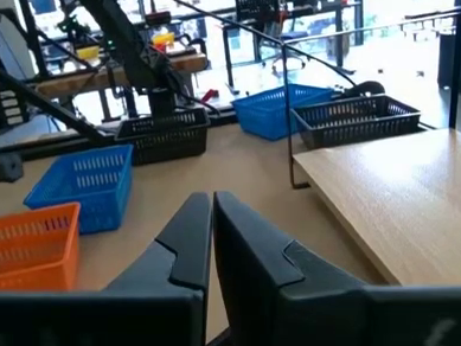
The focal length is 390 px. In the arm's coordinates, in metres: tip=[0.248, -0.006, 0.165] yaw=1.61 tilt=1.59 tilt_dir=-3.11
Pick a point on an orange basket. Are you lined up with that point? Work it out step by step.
Orange basket: pixel (19, 257)
Spot straight below the gripper: below the picture
Error right in the picture ≈ -0.227 m
Error up in the picture ≈ 0.275 m
Picture right, in the arm's axes = (cos(yaw), sin(yaw)) = (cos(1.61), sin(1.61)) = (-0.039, 0.999)
Picture up, in the arm's axes = (-sin(yaw), cos(yaw)) = (-0.999, -0.039)
Move = error right * picture right + error up * picture up = -0.227 * (-0.039, 0.999) + 0.275 * (-0.999, -0.039) = (-0.266, -0.237) m
New position = tip + move = (0.248, -0.006) + (-0.266, -0.237) = (-0.018, -0.243) m
Length of the move = sqrt((-0.266)^2 + (-0.237)^2) = 0.356 m
Lined up (within 0.02 m)? 0.356 >= 0.02, so no
